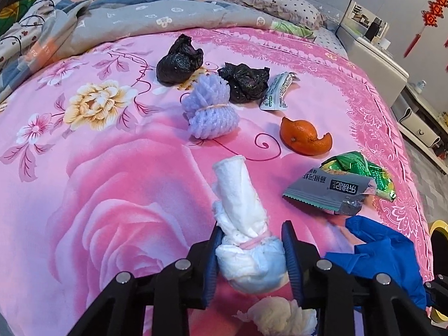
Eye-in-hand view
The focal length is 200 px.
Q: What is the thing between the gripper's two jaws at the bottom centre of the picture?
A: It is a crumpled, twisted piece of white material, like a tissue.
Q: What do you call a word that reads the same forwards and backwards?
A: A palindrome
Q: The white wad at column 245, row 224 is how far from the camera in millimeters? No need to be exact. Format: JSON
A: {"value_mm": 104}
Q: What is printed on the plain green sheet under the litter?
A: The sheet is pink, with a floral print.
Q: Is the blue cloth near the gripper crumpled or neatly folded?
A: The blue cloth is crumpled.
